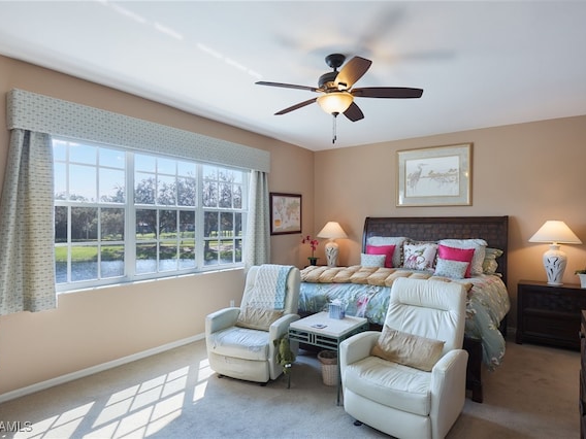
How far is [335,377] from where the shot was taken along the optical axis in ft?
10.1

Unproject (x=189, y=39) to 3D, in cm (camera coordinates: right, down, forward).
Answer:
(-75, -131, 258)

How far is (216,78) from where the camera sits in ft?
10.8

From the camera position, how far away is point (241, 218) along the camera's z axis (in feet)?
16.9

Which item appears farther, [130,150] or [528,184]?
[528,184]

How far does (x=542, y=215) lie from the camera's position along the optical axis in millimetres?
4523

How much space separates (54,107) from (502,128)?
17.0 ft

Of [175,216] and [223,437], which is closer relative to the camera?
[223,437]

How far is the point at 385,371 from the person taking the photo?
246 cm

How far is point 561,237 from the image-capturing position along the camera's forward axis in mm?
4046

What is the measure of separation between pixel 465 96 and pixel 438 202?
1904 mm

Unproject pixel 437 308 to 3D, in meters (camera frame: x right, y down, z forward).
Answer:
(1.12, 0.69, 2.75)

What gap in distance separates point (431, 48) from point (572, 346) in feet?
11.9

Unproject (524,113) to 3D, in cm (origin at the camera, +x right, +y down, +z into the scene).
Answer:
(278, -127, 429)

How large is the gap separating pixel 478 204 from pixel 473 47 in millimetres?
2821

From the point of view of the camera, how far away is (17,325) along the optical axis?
9.52 feet

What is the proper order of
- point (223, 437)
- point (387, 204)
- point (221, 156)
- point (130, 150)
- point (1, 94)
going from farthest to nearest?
point (387, 204) > point (221, 156) > point (130, 150) > point (1, 94) > point (223, 437)

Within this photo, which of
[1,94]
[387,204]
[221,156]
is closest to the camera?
[1,94]

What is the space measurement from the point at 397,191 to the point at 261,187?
7.06 feet

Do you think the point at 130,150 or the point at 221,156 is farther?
the point at 221,156

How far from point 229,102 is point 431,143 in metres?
3.09

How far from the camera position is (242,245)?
16.8 ft

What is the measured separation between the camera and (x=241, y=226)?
514cm
